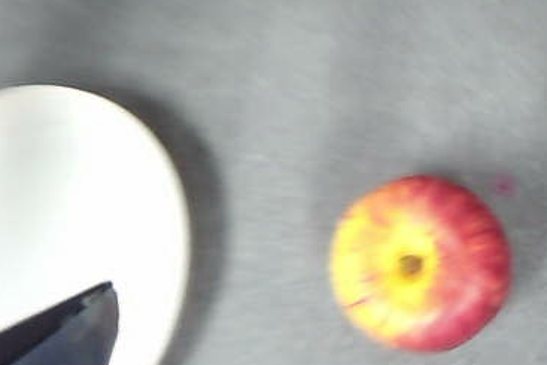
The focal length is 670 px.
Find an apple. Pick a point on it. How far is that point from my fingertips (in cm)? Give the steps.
Where the fingertips would meet: at (364, 300), depth ≈ 13.4 cm
Apple: at (421, 255), depth ≈ 25.7 cm
Ahead = object depth − fingertip depth = 25.7 − 13.4 = 12.3 cm
Right of the fingertips ≈ 2.2 cm
Down from the fingertips ≈ 0.7 cm
Total distance = √(ahead² + right² + down²) = √(12.3² + 2.2² + 0.7²) = 12.5 cm
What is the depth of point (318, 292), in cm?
32.5
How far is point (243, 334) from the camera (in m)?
0.33
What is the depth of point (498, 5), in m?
0.34
